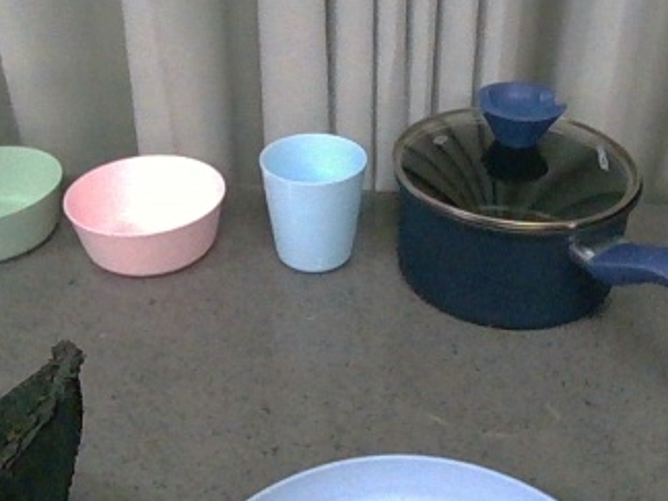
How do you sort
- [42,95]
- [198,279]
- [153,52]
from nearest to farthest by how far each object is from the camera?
[198,279] < [153,52] < [42,95]

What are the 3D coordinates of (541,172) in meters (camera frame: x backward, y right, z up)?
(-0.550, 0.140, 0.053)

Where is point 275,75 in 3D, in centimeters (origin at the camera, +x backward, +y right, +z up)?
(-63.7, -4.6, 13.8)

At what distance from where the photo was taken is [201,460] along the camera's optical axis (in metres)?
0.45

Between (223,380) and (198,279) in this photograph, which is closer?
(223,380)

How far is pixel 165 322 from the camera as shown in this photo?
1.808 ft

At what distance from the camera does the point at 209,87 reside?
661 mm

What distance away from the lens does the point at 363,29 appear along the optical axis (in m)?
0.61

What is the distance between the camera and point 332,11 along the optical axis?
0.61m

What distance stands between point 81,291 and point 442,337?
0.25m

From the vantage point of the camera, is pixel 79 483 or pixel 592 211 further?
pixel 592 211

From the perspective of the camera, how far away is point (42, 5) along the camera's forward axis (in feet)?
2.10

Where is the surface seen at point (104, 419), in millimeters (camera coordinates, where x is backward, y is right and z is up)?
(-479, -132, -96)

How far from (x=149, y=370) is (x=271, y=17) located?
0.902 feet

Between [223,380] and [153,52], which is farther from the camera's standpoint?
[153,52]

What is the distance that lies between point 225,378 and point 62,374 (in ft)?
1.37

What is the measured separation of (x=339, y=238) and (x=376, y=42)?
6.06 inches

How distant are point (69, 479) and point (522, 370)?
1.450ft

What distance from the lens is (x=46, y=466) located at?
0.09 m

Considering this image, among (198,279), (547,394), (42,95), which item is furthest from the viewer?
(42,95)

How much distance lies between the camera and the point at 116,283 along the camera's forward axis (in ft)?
1.92

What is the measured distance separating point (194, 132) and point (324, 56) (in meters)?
0.13

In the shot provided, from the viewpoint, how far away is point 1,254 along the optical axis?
23.86 inches
